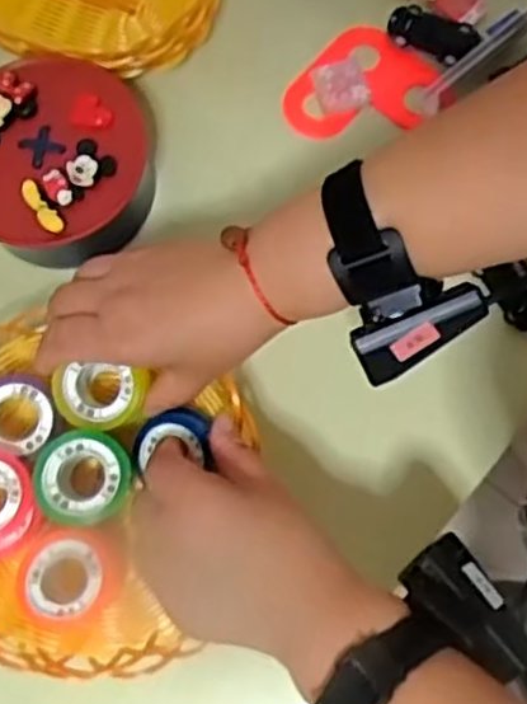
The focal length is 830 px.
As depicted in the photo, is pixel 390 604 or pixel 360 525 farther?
pixel 360 525

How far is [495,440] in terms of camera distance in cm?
53.9

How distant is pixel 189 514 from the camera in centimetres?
41.6

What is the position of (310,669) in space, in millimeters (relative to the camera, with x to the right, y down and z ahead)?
(22, 145, 391)

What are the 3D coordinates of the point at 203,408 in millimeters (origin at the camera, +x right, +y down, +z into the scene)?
(-35, 33, 495)

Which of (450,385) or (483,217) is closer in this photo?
(483,217)

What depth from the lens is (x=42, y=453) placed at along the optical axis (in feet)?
1.506

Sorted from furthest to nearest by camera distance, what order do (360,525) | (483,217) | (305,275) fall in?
(360,525)
(305,275)
(483,217)

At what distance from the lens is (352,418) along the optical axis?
544mm

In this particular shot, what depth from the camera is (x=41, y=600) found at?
0.461 metres

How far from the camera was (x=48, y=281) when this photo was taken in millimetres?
560

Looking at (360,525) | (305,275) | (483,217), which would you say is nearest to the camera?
(483,217)

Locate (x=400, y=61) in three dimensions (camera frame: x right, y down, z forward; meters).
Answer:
(0.098, -0.207, 0.578)

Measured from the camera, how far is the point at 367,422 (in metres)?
0.544

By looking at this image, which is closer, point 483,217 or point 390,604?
point 483,217

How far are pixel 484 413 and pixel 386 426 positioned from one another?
0.213 ft

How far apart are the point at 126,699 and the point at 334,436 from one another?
8.16 inches

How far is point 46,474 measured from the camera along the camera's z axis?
457 mm

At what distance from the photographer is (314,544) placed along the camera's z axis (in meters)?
0.414

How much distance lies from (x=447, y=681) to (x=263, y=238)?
0.212 m

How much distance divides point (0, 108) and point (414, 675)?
38.4cm

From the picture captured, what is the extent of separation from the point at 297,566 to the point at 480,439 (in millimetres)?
191

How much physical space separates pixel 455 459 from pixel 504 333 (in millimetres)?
89
